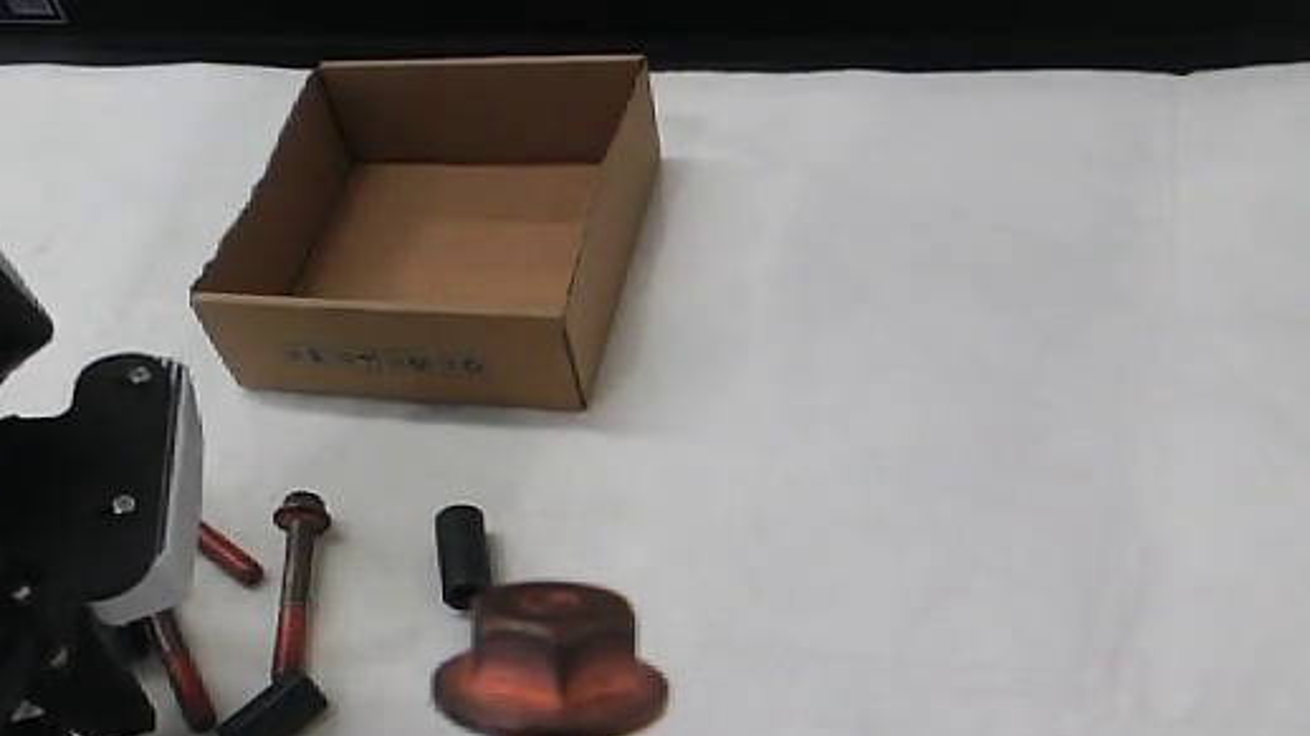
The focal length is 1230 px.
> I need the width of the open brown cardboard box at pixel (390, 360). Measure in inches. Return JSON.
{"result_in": 6.6}
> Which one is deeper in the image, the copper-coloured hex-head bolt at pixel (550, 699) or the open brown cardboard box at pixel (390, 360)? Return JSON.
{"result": "open brown cardboard box"}
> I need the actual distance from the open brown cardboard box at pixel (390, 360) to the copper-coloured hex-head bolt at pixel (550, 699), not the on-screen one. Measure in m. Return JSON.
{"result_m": 0.384}
